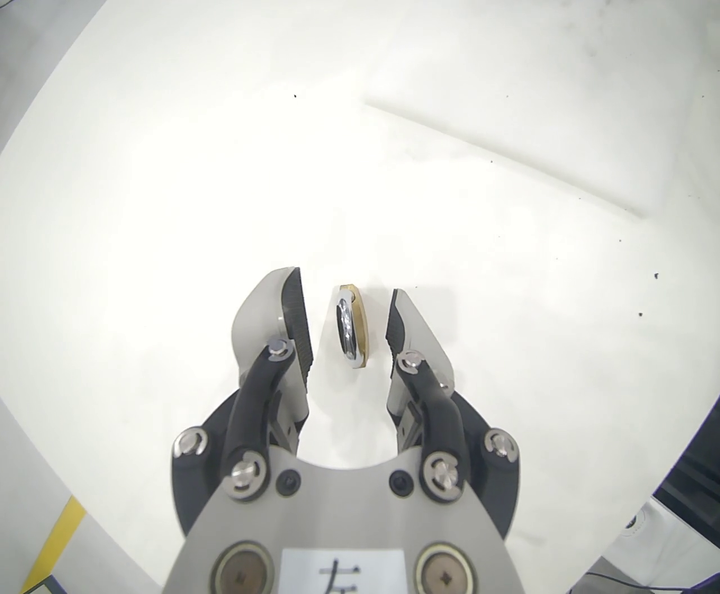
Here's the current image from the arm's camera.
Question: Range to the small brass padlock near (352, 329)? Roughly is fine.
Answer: ~14 centimeters

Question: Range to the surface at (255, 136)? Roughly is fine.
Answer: ~19 centimeters

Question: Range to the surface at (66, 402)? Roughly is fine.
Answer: ~20 centimeters

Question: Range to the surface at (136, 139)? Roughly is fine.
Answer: ~20 centimeters

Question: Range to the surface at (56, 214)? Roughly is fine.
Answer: ~21 centimeters

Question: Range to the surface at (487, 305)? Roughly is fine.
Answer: ~17 centimeters

